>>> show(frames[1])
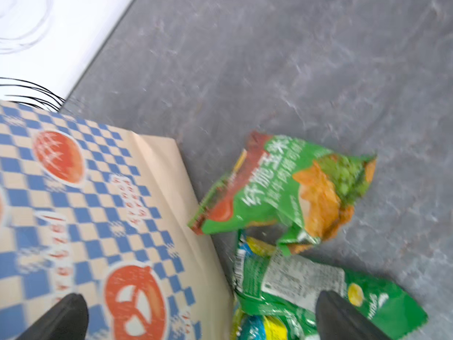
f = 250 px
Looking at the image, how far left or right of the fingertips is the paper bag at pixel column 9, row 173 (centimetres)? left: 11.4
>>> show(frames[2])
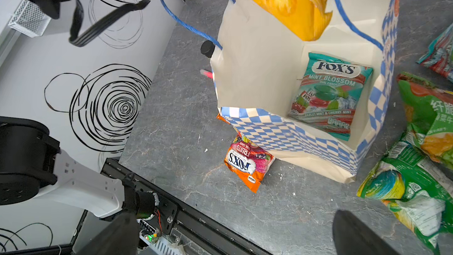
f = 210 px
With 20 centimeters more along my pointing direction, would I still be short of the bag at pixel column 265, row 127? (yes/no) No.
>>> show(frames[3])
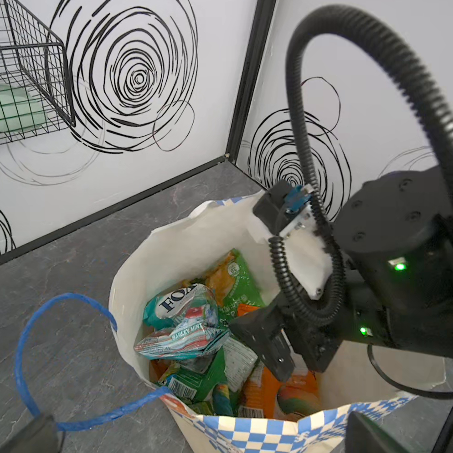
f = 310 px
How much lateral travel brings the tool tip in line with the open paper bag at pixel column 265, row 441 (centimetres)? right: 5.0
